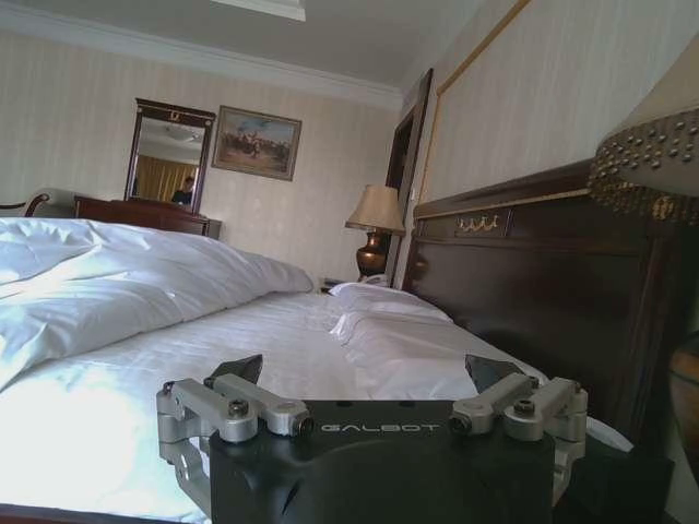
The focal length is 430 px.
For this image, determine the depth of pixel (548,342). Report lengths in m. Return JSON. Answer: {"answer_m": 1.09}
Pick the nearer of pixel (411,118) and pixel (348,131). Return JSON. Answer: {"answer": "pixel (411,118)"}
Need depth of pixel (323,321) from the camera. Report lengths in m. Return JSON. Answer: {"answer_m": 1.67}
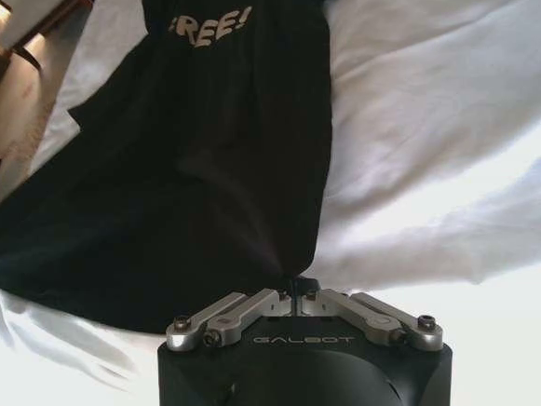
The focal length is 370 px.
For this image, determine the depth of pixel (398,163). Report lengths in m. Return JSON. Answer: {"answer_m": 0.31}
Pick the nearer of pixel (466,205) and pixel (109,101). Return JSON. Answer: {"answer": "pixel (466,205)"}
Need depth of pixel (124,258) from the camera. Report lengths in m. Return JSON. Answer: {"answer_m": 0.39}
